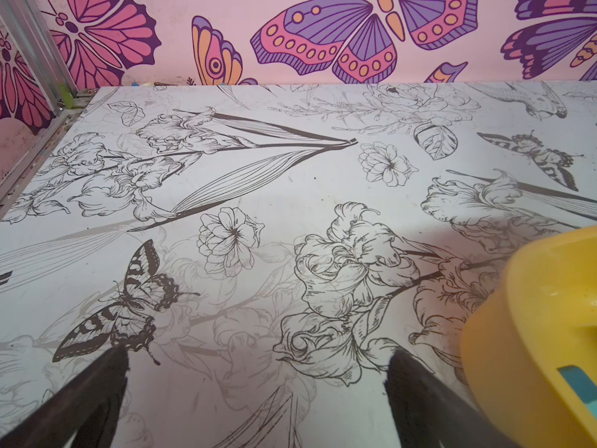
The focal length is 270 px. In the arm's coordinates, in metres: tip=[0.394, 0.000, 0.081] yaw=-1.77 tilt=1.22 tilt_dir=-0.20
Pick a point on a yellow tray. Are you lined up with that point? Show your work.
Yellow tray: pixel (563, 314)
Where the gripper would land if lowered straight down: (265, 407)
Gap right in the picture ≈ 0.197 m
Gap up in the picture ≈ 0.044 m
Picture right, in the arm's axes = (cos(yaw), sin(yaw)) = (cos(-1.77), sin(-1.77)) = (-0.198, -0.980)
Picture up, in the arm's axes = (-sin(yaw), cos(yaw)) = (0.980, -0.198)
Move = gap right · picture right + gap up · picture up = 0.197 · (-0.198, -0.980) + 0.044 · (0.980, -0.198) = (0.004, -0.202) m
New position = tip + move = (0.394, 0.000) + (0.004, -0.202) = (0.398, -0.202) m
Length of the move = √(0.004² + (-0.202)²) = 0.202 m
Lined up (within 0.02 m)? 0.202 ≥ 0.02, so no
